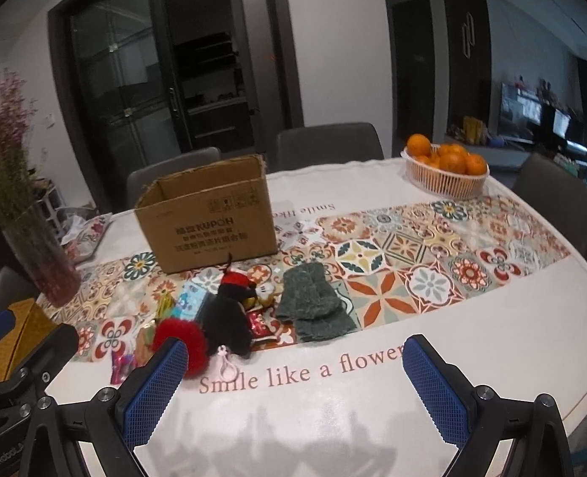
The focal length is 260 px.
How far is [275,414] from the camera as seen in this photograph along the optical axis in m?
0.250

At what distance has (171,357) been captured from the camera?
0.296ft

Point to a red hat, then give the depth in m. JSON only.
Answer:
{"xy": [236, 279], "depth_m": 0.358}

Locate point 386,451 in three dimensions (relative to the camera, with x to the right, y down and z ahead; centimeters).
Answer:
(10.1, 22.5, 19.6)

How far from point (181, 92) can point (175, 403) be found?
1.676 m

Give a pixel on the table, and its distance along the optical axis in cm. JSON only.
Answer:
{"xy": [509, 351], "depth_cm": 25.0}

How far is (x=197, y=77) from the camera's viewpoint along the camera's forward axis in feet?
9.778

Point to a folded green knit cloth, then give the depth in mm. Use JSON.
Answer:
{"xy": [314, 304], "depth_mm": 328}

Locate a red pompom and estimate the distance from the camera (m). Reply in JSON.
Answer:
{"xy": [194, 335], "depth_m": 0.296}

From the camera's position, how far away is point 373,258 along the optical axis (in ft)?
1.446

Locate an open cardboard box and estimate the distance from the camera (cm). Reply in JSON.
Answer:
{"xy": [210, 219], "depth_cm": 41.4}

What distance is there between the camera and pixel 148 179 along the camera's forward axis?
774mm

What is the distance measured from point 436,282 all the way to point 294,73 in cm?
139.3

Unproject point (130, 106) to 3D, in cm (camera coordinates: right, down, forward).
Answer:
(-105.2, -89.0, 129.9)

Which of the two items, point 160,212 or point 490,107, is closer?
point 160,212

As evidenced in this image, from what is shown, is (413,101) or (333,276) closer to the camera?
(333,276)

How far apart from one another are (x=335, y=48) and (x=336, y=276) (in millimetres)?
1431

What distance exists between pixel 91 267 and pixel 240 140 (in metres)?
3.081

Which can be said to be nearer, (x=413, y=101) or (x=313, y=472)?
(x=313, y=472)

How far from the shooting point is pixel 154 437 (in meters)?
0.221

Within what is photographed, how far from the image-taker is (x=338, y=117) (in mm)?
1478

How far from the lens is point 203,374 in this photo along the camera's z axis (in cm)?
30.0
